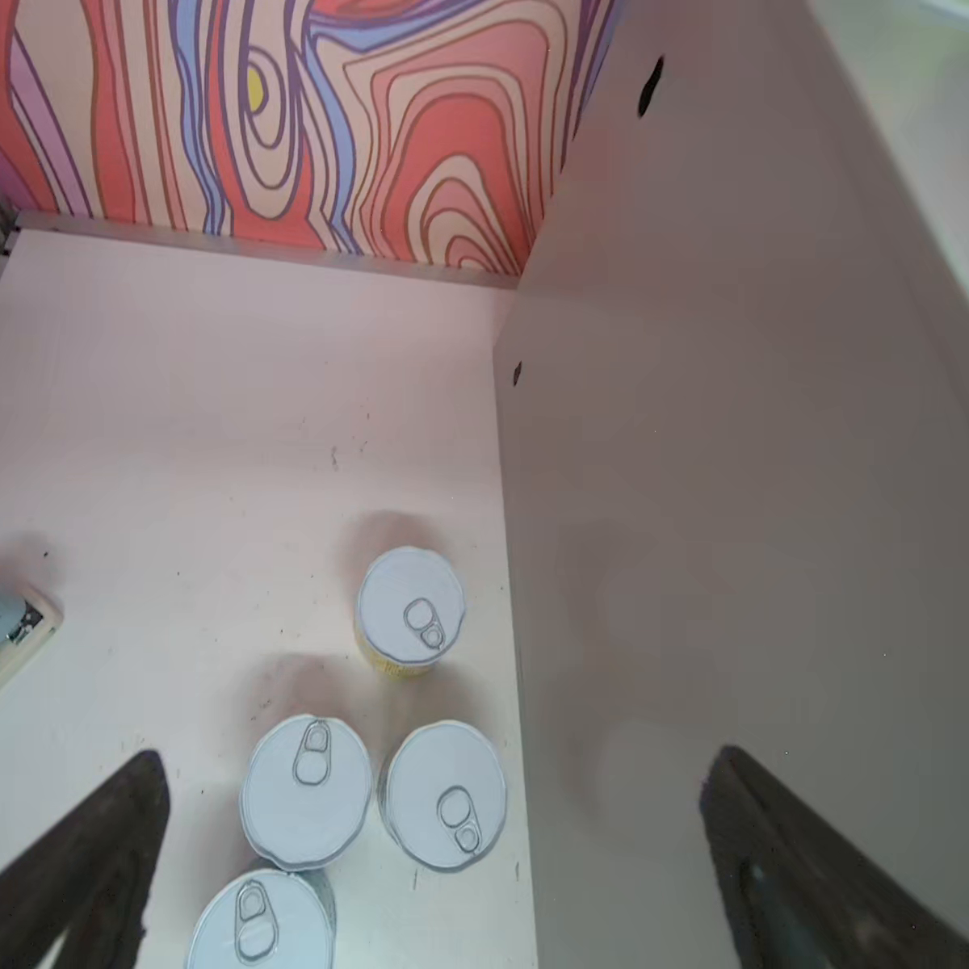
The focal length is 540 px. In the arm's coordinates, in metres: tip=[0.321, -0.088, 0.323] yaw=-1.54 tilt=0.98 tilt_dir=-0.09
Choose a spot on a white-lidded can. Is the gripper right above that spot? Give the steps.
White-lidded can: at (441, 778)
Where the gripper would land: (351, 792)
Gap right in the picture ≈ 0.053 m
Gap up in the picture ≈ 0.006 m
Picture right, in the arm's axes = (cos(yaw), sin(yaw)) = (cos(-1.54), sin(-1.54)) = (0.031, -1.000)
Picture up, in the arm's axes = (-sin(yaw), cos(yaw)) = (1.000, 0.031)
Move = gap right · picture right + gap up · picture up = 0.053 · (0.031, -1.000) + 0.006 · (1.000, 0.031) = (0.008, -0.053) m
Target = tip + move = (0.321, -0.088) + (0.008, -0.053) = (0.329, -0.141) m
Length of the move = √(0.008² + (-0.053)²) = 0.054 m
Lined up (within 0.02 m)? 0.054 ≥ 0.02, so no
